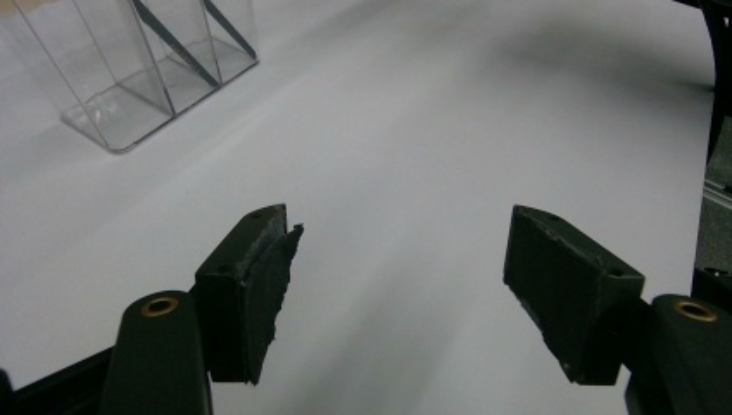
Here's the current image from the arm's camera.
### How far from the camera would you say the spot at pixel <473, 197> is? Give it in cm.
22.8

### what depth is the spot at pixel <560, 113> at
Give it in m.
0.285

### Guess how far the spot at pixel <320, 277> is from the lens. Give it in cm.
18.9

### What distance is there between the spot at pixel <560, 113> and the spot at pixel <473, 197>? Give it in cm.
12.1

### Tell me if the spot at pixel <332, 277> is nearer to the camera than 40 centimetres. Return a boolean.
True

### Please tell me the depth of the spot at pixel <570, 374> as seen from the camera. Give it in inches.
3.0

